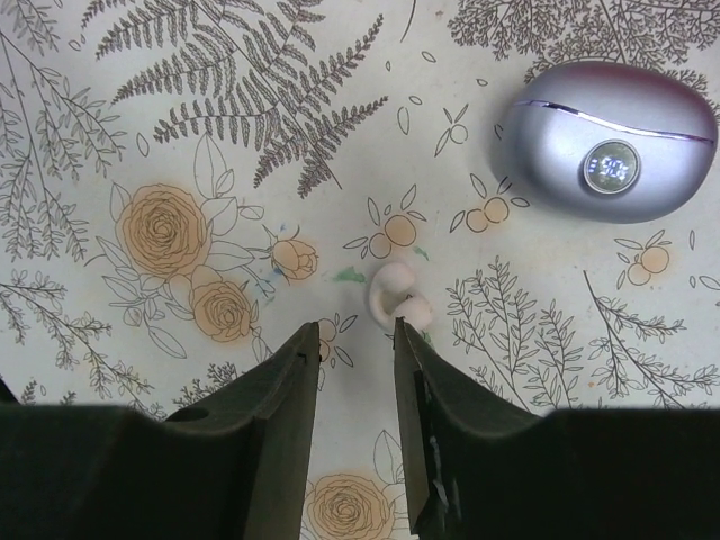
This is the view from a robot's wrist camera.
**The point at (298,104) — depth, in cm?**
I'd estimate 16.8 cm.

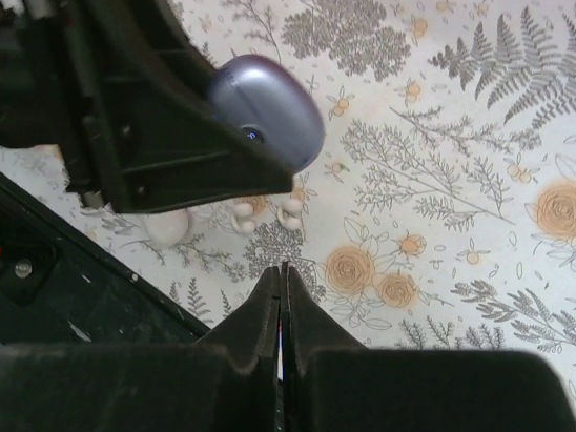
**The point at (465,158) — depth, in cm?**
I'd estimate 33.8 cm.

